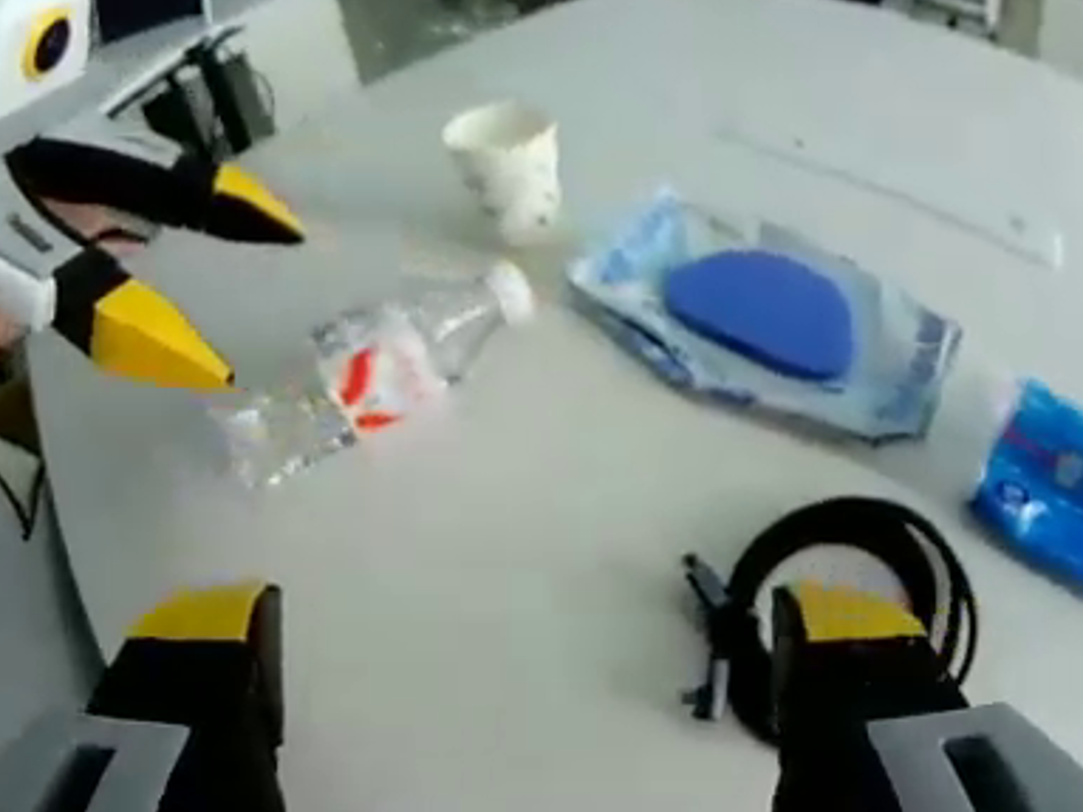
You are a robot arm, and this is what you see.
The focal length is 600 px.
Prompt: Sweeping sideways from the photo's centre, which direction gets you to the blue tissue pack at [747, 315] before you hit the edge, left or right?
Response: Right.

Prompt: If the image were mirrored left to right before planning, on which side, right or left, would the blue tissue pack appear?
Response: Left.

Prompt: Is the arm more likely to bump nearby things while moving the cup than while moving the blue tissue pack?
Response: No.

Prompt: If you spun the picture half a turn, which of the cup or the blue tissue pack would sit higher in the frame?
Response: The blue tissue pack.

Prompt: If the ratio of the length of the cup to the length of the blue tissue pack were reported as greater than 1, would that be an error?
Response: Yes.

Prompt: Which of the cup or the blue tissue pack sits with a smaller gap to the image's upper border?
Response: The cup.

